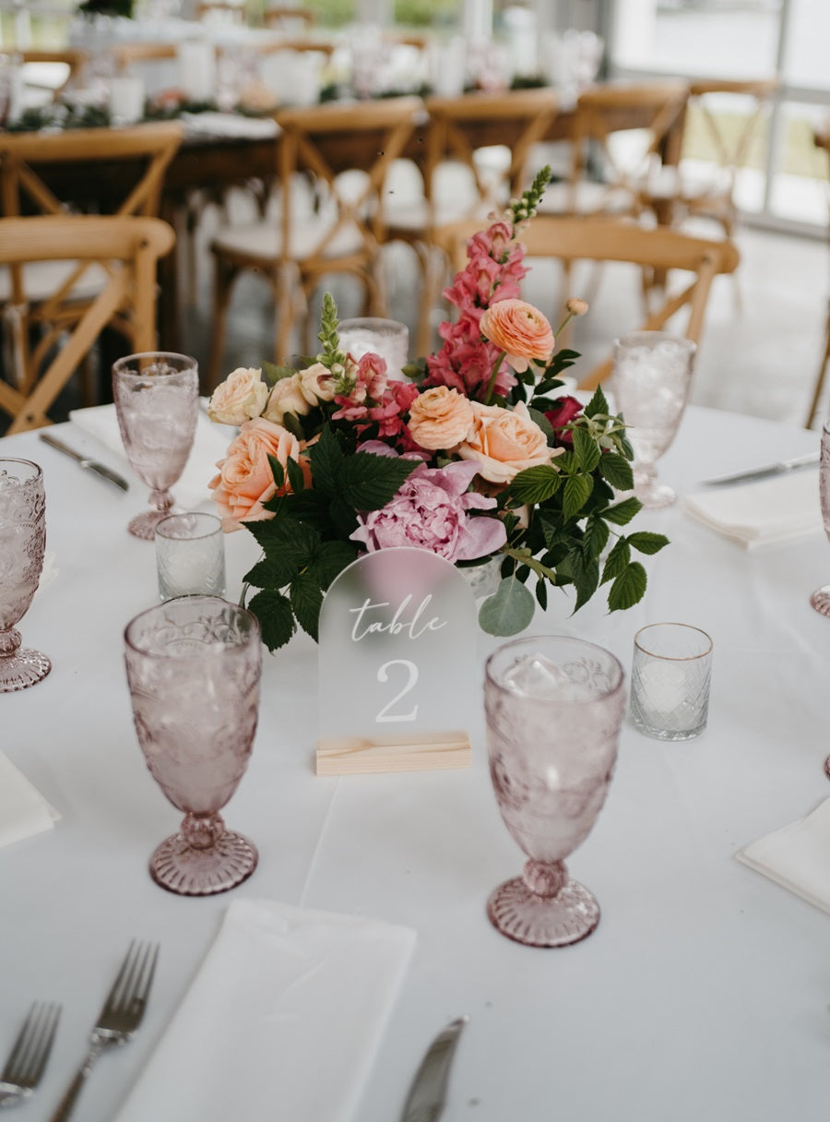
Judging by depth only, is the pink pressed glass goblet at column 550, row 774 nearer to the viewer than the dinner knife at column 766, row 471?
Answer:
yes
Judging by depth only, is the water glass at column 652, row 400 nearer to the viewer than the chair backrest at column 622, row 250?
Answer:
yes
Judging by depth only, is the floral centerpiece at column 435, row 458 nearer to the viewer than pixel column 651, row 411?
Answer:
yes
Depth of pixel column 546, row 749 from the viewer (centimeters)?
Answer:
It's 115.4 centimeters away.
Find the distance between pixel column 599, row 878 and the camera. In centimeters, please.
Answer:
About 124.1 centimeters.
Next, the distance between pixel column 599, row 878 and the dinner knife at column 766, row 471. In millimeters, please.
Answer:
About 630 millimeters, straight-line.
